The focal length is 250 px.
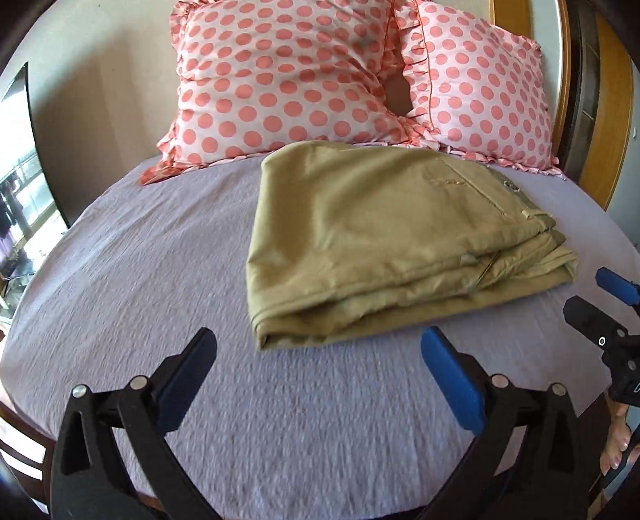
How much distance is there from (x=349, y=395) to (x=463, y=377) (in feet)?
0.215

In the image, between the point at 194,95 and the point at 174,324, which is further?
the point at 194,95

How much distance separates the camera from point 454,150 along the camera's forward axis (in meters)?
0.389

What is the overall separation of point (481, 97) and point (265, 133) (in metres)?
0.401

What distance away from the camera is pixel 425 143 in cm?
38.5

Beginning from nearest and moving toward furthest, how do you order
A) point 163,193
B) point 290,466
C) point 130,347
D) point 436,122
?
point 290,466, point 130,347, point 163,193, point 436,122

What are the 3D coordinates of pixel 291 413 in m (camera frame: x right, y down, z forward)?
(-0.014, 0.078, 0.108)

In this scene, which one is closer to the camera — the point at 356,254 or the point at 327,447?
the point at 327,447

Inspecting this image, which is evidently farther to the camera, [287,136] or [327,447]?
[287,136]

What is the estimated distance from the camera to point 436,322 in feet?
0.474

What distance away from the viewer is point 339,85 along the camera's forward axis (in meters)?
0.350

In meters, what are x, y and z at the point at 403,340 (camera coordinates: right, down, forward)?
(0.050, 0.048, 0.138)

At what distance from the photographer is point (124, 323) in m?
0.141

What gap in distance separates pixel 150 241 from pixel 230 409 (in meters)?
0.193

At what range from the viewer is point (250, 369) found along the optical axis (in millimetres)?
127

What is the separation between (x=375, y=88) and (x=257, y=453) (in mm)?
567

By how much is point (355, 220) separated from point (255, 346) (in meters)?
0.122

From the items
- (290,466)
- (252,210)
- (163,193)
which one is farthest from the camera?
(163,193)

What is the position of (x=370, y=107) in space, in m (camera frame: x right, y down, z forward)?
(0.088, -0.267, 0.368)

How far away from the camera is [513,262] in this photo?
0.149m

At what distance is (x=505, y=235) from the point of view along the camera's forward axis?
0.157 meters

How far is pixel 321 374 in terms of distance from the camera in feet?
0.410

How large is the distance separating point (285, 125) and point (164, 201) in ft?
0.705
